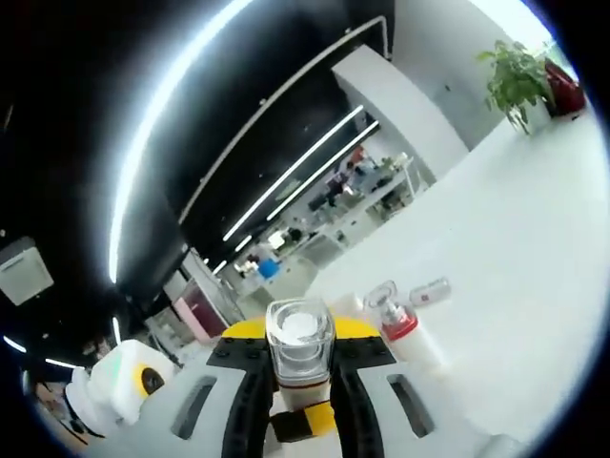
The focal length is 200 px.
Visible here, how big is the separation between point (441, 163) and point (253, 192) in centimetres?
390.5

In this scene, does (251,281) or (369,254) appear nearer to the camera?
(369,254)

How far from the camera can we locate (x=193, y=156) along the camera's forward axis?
2.504 m

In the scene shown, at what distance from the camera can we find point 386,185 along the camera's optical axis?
2.749m

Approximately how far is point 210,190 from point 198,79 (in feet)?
7.296

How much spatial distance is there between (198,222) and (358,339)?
15.298ft

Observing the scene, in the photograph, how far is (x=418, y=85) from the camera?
2.390m

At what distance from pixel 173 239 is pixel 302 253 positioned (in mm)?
1957

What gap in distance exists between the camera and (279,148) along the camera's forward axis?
3.806 metres

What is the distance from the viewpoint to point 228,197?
410.8cm

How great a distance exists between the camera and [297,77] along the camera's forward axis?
7.713 feet

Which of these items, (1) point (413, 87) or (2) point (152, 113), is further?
(1) point (413, 87)

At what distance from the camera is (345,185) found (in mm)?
4912

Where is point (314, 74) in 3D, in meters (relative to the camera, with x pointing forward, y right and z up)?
(2.488, 0.194, 2.434)

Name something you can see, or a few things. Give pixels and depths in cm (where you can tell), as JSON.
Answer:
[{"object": "potted plant", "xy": [519, 76]}, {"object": "small tube", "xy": [428, 290], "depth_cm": 31.4}, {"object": "white table", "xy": [515, 248]}, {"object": "red collar", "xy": [393, 322], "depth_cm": 17.1}]

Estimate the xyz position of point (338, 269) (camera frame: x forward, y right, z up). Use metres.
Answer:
(0.988, 0.186, -0.198)

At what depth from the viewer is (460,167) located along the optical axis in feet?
2.505

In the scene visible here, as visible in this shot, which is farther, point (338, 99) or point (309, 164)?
point (309, 164)
